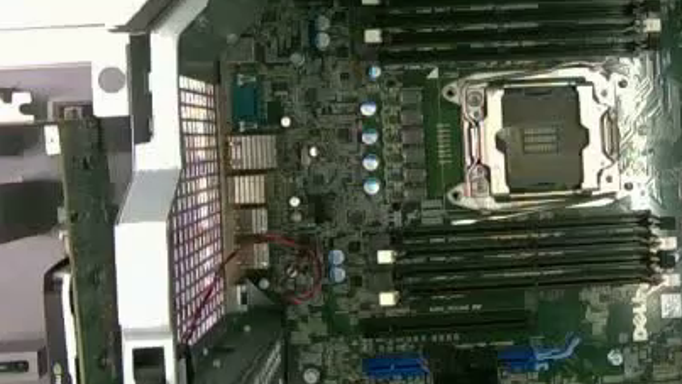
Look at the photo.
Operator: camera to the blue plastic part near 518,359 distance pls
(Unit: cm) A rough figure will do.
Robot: 35 cm.
